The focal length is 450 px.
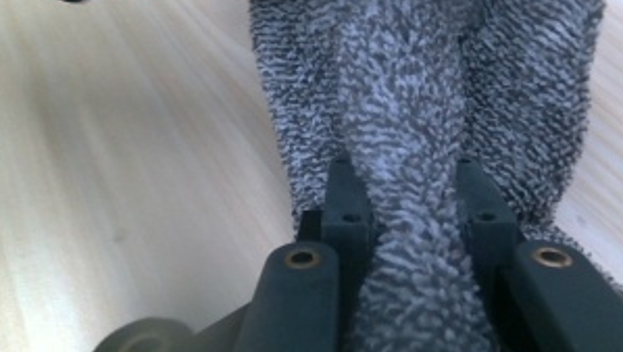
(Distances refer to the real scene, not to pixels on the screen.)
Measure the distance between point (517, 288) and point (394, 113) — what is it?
0.127 feet

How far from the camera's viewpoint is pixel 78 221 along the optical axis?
189 mm

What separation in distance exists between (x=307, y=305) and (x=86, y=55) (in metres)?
0.22

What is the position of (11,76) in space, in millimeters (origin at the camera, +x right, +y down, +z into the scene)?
(-148, -50, 240)

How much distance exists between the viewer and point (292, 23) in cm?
10.5

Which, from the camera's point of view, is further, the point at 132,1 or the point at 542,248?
the point at 132,1

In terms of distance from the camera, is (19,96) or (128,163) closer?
(128,163)

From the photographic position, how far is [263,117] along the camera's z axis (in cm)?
18.7

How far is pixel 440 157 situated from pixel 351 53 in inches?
1.10

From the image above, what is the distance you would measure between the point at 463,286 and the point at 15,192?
0.20 meters

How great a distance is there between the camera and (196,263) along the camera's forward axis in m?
0.17

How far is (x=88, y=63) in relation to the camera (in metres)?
0.23

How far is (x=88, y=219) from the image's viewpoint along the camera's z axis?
0.19 metres

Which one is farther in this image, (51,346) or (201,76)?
(201,76)

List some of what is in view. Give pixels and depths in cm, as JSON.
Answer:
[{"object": "grey terry cloth", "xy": [430, 109], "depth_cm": 8.5}]

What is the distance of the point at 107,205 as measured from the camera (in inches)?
7.44

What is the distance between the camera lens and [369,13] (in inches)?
3.52

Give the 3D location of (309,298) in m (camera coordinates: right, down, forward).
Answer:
(0.000, 0.016, 0.062)
